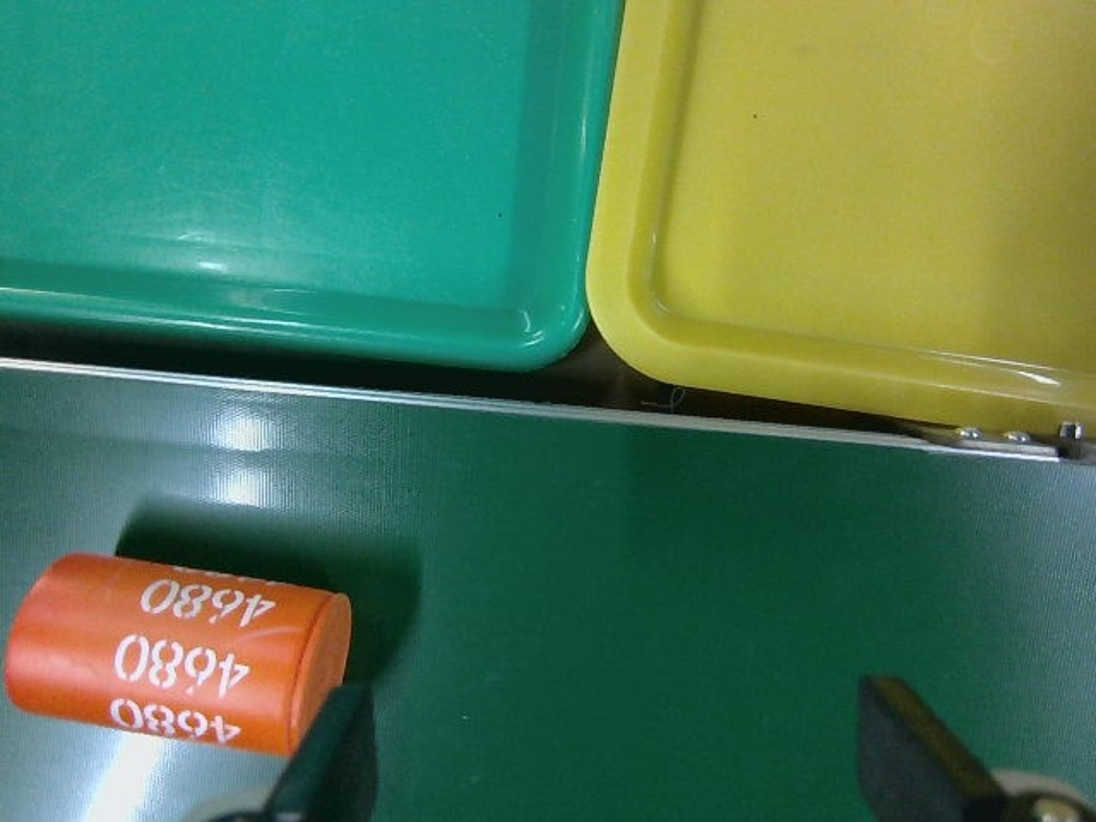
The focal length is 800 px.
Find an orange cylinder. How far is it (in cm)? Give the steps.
Pixel: (139, 646)
Edge pixels: (14, 626), (341, 678)
Size in the image = sqrt((341 - 14)^2 + (678 - 626)^2) = 331 px
Real size ≈ 8.7 cm
Depth = focal length * real size / size in the image = 800 * 8.7 / 331 = 21.0 cm
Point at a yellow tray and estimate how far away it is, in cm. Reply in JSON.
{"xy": [846, 218], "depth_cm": 29.2}
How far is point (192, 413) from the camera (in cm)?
23.6
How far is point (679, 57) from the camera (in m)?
0.27
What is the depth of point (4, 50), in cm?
28.9
